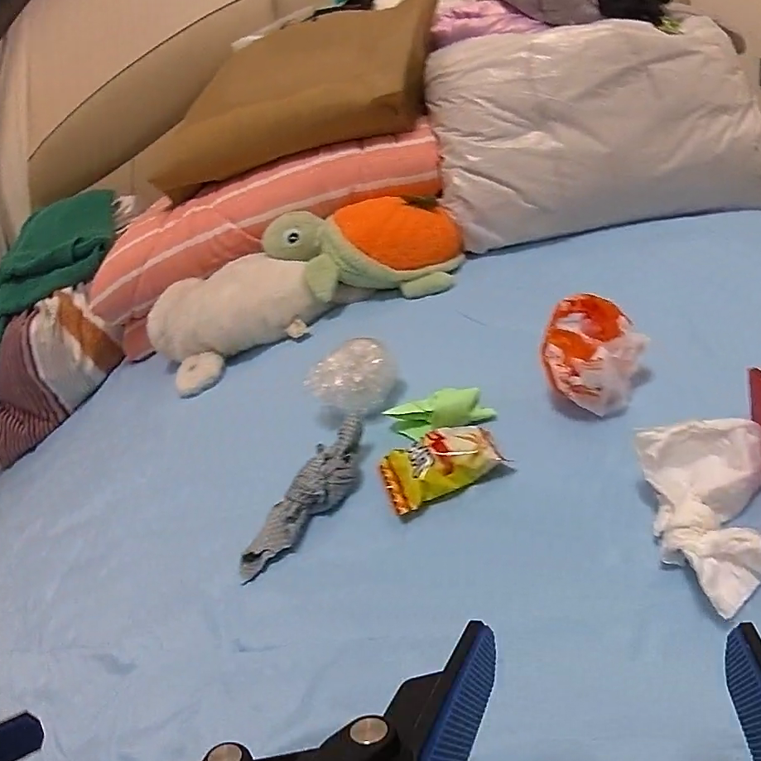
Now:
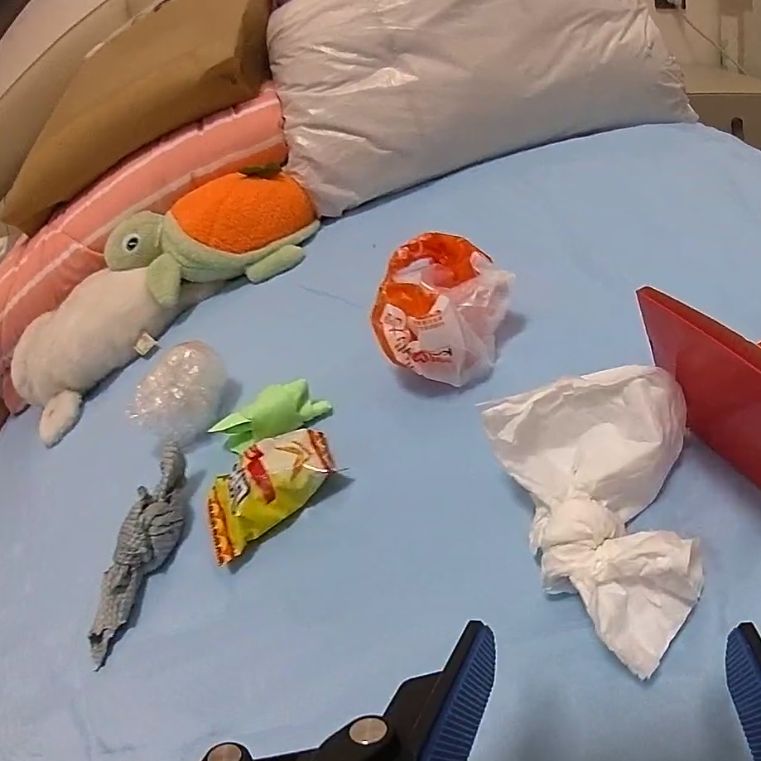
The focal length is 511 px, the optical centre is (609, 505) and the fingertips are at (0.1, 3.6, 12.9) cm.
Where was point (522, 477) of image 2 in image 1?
[656, 482]
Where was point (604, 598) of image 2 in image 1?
[705, 565]
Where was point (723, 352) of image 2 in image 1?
out of view
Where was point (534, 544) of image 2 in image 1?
[657, 529]
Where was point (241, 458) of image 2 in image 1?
[421, 438]
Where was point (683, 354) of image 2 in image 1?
out of view
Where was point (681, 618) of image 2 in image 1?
[753, 588]
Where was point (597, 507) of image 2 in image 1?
[706, 508]
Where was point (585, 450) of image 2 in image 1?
[699, 471]
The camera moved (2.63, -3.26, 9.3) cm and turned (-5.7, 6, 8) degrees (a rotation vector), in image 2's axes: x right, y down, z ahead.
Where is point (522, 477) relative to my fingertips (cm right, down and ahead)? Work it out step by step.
Match in image 1: (656, 482)
Lens distortion: small
Corrected for the turn = (656, 482) rotated by (5.7, -6, -8) degrees = (595, 428)
Parallax in x = 595 − 522 = 73 px
Pixels from centre = 595 − 609 = -14 px
Depth = (focal length × move right − pixels from centre × move ahead) / parallax = (511 × 2.63 − (-14) × 9.3) / 73 = (1343.93 − (-130.2)) / 73 = 1474.13 / 73 = 20.2 cm
Right of the camera = (x − centre x) × depth / focal length = (522 − 609) × 20.2 / 511 = -3.4 cm
Down from the camera = (y − centre y) × depth / focal length = (477 − 505) × 20.2 / 511 = -1.1 cm
From the fingertips = (right, down, depth) − fingertips = (-3.4, -1.1, 20.2) − (0.1, 3.6, 12.9) = (-3.5, -4.7, 7.3) cm
Is that point where the fingertips would close? no
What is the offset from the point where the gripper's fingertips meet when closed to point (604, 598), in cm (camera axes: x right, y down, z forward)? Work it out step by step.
Match in image 1: (705, 565)
Lens distortion: small
Corrected for the turn = (705, 565) rotated by (5.7, -6, -8) degrees = (654, 504)
Parallax in y = 504 − 598 = -94 px
Pixels from centre = 504 − 505 = -1 px
Depth = (focal length × move down − pixels from centre × move ahead) / parallax = (511 × (-3.26) − (-1) × 9.3) / (-94) = (-1665.86 − (-9.3)) / (-94) = -1656.56 / (-94) = 17.6 cm
Right of the camera = (x − centre x) × depth / focal length = (604 − 609) × 17.6 / 511 = -0.2 cm
Down from the camera = (y − centre y) × depth / focal length = (598 − 505) × 17.6 / 511 = 3.2 cm
From the fingertips = (right, down, depth) − fingertips = (-0.2, 3.2, 17.6) − (0.1, 3.6, 12.9) = (-0.3, -0.4, 4.7) cm
Is that point where the fingertips would close? no
